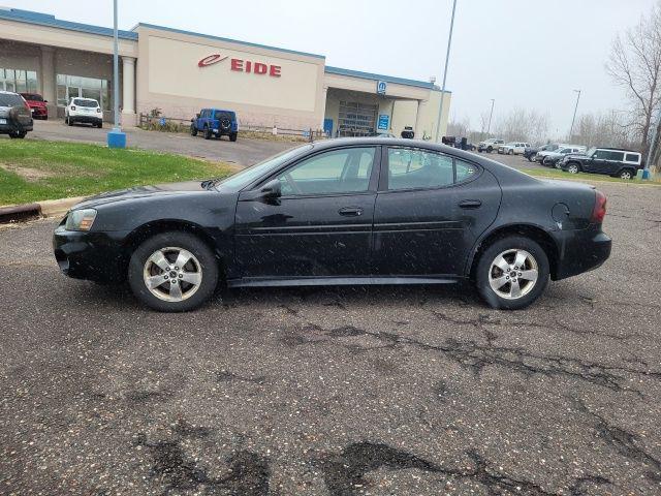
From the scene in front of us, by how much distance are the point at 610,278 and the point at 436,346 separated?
343 centimetres

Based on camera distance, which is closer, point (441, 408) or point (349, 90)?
point (441, 408)

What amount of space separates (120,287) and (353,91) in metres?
46.3

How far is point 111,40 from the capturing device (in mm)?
36406

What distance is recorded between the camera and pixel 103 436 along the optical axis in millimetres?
2678

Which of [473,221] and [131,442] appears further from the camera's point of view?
[473,221]

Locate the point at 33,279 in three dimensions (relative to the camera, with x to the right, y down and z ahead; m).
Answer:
(-2.83, 0.30, 5.02)

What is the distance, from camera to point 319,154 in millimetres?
4668

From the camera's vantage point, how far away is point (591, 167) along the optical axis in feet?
101

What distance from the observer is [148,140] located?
25625mm

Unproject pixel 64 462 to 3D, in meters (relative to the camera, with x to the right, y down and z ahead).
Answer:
(-1.24, 1.00, 2.46)

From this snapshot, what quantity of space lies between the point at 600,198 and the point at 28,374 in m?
4.86

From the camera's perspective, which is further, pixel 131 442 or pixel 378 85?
pixel 378 85

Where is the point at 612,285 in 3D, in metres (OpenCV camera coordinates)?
(3.18, 0.42, 5.94)

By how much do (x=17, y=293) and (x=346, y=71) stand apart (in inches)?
1732

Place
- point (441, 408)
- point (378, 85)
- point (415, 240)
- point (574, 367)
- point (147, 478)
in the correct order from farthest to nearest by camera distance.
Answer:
point (378, 85) → point (415, 240) → point (574, 367) → point (441, 408) → point (147, 478)

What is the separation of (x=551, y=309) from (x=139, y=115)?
36744 mm

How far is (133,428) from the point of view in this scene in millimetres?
2760

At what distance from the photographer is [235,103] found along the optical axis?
40.9 meters

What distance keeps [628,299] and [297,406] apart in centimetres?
410

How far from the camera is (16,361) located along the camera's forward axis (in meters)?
3.40

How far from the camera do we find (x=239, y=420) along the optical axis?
113 inches

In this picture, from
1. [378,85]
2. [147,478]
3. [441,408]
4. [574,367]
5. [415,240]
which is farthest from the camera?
[378,85]
